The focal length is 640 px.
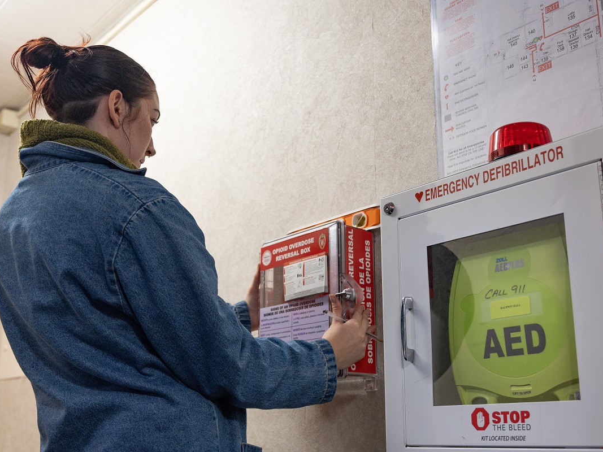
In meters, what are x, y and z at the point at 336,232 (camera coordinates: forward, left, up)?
(1.37, -0.08, -0.01)

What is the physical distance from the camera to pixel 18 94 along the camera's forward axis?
3.64m

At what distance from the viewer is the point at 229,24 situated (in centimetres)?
225

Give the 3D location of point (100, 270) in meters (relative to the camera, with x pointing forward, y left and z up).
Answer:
(1.01, 0.32, -0.07)

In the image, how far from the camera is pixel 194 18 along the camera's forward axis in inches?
97.2

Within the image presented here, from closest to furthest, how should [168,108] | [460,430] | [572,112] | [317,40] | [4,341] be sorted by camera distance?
1. [460,430]
2. [572,112]
3. [317,40]
4. [168,108]
5. [4,341]

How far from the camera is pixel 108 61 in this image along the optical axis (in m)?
1.22

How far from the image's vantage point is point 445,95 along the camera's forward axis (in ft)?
4.68

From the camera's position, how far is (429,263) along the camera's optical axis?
107cm

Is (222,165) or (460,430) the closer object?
(460,430)

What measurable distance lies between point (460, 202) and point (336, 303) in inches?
15.6

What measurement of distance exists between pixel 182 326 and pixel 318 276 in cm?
45

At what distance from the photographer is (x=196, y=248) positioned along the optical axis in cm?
103

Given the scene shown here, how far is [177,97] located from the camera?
2491mm

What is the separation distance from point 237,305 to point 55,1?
187cm

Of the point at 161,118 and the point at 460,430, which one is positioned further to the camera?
the point at 161,118

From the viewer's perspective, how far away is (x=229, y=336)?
1.00m

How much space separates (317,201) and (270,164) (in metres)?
0.27

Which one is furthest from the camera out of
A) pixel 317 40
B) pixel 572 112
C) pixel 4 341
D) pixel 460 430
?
pixel 4 341

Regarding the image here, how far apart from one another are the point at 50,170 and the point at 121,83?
0.24m

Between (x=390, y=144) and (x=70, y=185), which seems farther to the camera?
(x=390, y=144)

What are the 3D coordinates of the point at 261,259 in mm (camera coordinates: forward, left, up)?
(1600, 101, -83)

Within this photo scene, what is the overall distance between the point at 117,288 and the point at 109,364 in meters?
0.12
